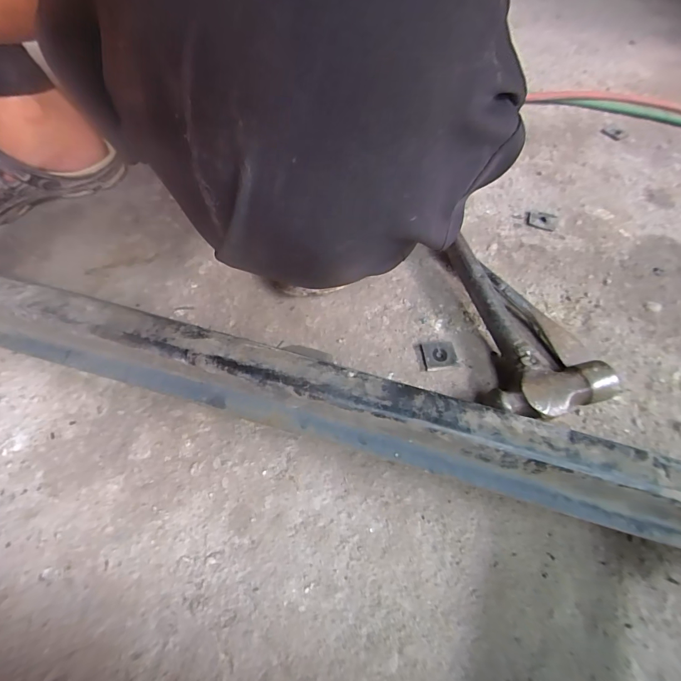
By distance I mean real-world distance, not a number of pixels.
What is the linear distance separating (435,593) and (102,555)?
25.5 cm

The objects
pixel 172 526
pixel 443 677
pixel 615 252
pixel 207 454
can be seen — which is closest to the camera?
pixel 443 677

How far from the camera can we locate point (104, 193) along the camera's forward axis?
52.4 centimetres

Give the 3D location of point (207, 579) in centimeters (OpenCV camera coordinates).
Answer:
(-10.1, 18.0, 28.9)

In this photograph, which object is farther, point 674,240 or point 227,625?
point 674,240

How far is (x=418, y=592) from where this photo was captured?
0.946 feet

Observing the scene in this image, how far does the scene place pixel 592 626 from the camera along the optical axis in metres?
0.282

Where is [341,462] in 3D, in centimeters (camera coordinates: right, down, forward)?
(0.1, 10.7, 33.8)

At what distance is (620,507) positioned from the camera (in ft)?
0.867

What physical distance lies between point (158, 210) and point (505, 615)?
57.8 centimetres

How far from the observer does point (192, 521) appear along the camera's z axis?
12.15 inches

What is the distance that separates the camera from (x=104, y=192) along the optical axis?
1.723 feet

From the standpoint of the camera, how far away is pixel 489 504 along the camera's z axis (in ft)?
1.063

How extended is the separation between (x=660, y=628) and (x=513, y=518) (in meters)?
0.120

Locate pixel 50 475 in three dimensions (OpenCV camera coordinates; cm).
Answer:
(-24.3, 11.3, 32.1)

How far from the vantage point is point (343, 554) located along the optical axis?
0.301 metres

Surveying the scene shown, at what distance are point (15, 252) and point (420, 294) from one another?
1.593ft

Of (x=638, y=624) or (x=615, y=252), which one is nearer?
(x=638, y=624)

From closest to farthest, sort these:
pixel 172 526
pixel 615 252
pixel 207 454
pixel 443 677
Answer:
pixel 443 677
pixel 172 526
pixel 207 454
pixel 615 252

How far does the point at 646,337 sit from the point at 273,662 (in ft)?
1.585

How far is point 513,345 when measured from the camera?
1.220ft

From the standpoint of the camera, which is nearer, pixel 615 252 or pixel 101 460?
pixel 101 460

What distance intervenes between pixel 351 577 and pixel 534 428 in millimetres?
177
